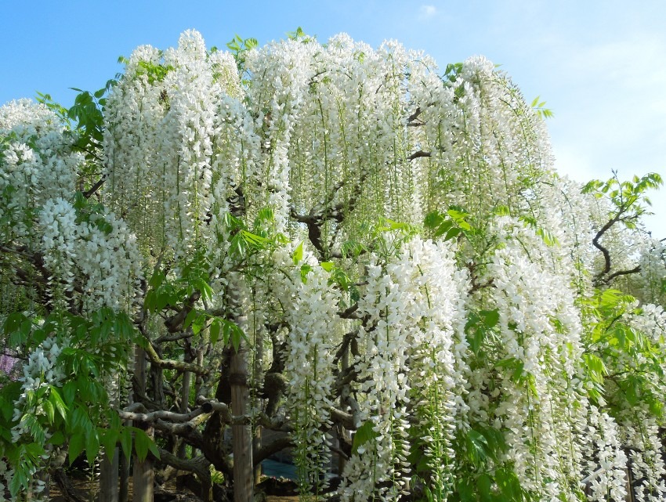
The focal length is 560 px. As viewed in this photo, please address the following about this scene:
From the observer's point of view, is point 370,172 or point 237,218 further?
point 370,172

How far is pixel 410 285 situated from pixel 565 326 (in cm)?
115

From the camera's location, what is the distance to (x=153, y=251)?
5.36m

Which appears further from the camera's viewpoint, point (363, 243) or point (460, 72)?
point (460, 72)

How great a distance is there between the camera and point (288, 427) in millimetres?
4473

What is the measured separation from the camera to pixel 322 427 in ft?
13.4

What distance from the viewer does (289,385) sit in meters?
3.69

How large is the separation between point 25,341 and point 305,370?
7.61 feet

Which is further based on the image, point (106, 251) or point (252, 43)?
point (252, 43)

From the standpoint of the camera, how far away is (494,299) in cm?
359

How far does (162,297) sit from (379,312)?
1420mm

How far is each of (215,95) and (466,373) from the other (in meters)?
2.69

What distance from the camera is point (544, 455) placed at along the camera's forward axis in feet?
10.8

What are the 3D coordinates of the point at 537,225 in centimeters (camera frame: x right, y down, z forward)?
(149, -19, 405)

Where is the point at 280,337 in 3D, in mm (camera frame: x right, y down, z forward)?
(-581, 956, 6125)

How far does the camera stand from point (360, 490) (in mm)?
3453

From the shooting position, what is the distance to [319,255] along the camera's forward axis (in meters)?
4.98

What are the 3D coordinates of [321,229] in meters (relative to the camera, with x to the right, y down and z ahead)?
(-0.10, -0.18, 4.84)

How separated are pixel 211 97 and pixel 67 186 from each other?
1829 millimetres

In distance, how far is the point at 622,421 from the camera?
4.59 meters

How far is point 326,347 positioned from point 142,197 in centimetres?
227

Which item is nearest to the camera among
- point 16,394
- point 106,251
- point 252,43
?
point 16,394

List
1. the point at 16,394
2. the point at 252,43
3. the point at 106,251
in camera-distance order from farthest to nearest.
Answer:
1. the point at 252,43
2. the point at 106,251
3. the point at 16,394
